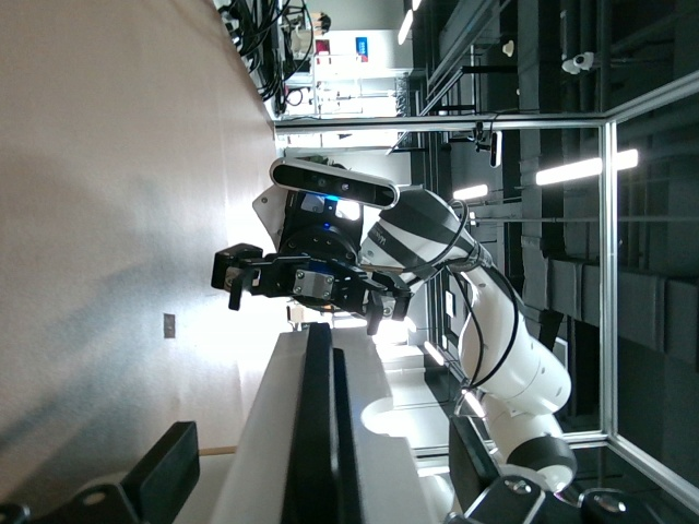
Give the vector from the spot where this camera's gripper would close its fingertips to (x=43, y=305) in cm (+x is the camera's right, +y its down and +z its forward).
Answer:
(-16.2, -4.1, 6.9)

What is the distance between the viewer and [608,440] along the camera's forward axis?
158.6cm

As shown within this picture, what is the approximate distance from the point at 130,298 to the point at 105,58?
7.28 inches

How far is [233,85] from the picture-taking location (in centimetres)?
78.4

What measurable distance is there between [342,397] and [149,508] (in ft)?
0.278

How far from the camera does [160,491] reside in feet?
0.396

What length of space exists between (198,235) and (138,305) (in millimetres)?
187

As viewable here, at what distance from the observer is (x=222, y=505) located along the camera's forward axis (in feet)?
0.404

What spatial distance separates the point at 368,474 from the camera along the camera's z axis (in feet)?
0.456

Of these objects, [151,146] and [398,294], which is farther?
[151,146]

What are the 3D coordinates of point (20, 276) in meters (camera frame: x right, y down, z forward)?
(-0.173, 0.005, 0.218)

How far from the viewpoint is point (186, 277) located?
47.1 centimetres

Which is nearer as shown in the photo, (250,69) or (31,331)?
(31,331)

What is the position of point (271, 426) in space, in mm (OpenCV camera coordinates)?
(-31, 60, 159)

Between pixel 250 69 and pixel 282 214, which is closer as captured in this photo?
pixel 282 214

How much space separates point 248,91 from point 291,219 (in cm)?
67.9

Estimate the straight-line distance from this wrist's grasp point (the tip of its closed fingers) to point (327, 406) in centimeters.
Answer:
1.1

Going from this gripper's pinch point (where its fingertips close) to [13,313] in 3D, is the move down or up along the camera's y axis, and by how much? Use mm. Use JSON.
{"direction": "up", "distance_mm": 38}

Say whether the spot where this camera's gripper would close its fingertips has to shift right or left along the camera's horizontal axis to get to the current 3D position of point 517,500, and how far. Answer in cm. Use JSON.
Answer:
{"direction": "right", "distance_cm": 4.9}

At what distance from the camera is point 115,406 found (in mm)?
304

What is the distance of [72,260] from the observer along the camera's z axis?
263 millimetres

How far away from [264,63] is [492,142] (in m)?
0.792

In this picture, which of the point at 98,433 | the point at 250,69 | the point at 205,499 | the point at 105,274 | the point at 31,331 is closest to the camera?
the point at 31,331

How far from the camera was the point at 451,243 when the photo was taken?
586mm

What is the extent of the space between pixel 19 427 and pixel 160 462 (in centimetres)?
14.6

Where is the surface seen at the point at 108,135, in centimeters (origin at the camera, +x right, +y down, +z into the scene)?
(-18.4, -9.8, 31.6)

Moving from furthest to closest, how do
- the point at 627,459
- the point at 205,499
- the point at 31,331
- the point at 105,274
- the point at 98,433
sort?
the point at 627,459
the point at 205,499
the point at 105,274
the point at 98,433
the point at 31,331
